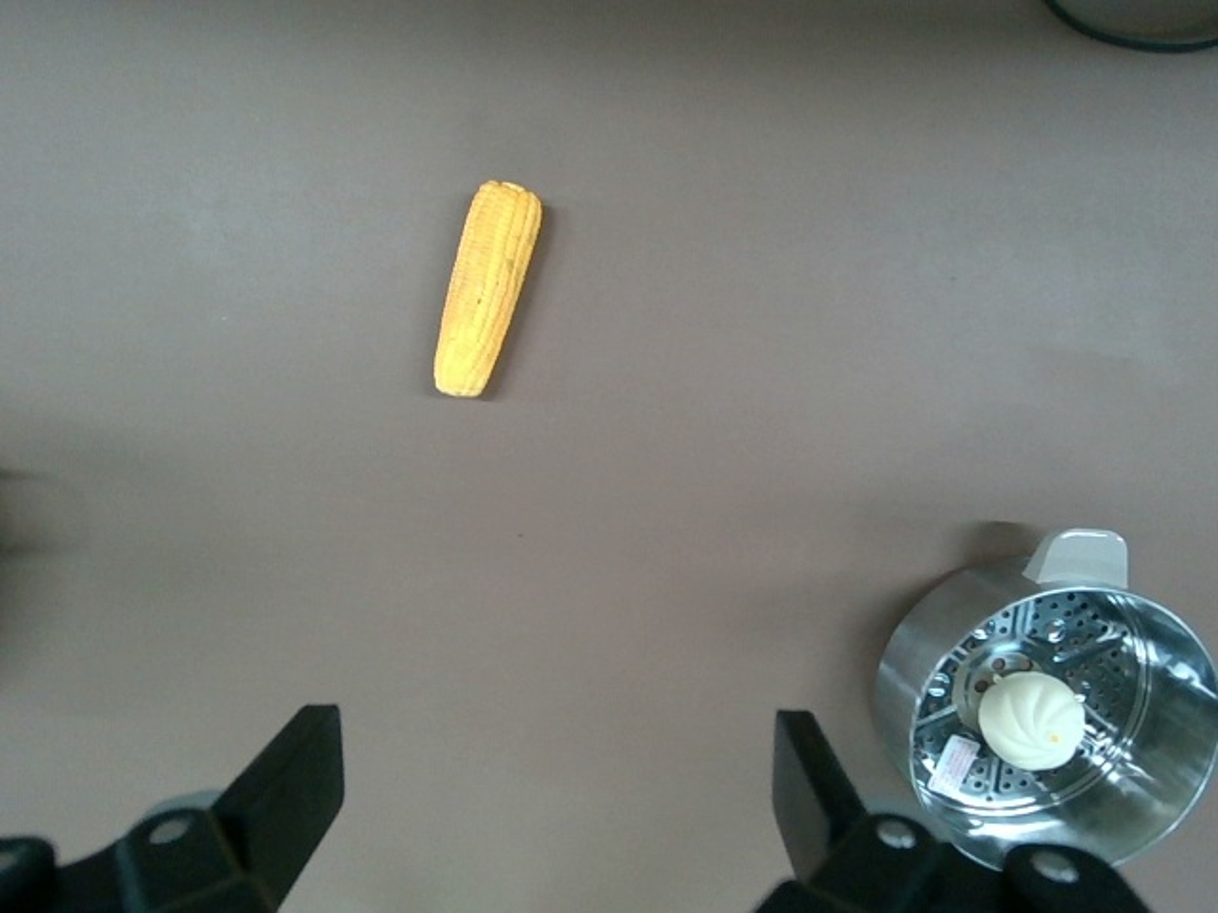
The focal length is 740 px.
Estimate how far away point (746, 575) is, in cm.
60.6
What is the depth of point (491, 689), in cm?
61.9
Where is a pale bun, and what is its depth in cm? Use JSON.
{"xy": [1028, 719], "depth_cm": 57.8}
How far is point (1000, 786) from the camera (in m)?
0.631
